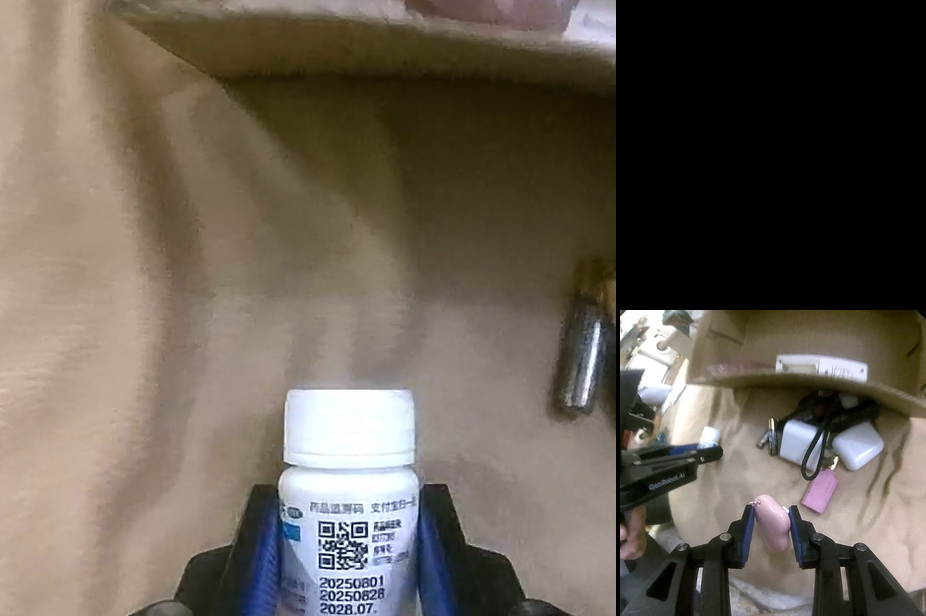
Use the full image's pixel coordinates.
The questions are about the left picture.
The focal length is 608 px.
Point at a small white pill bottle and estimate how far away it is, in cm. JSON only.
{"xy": [350, 521], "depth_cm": 10.3}
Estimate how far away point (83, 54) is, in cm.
14.8
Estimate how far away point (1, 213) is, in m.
0.14
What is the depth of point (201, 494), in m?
0.14
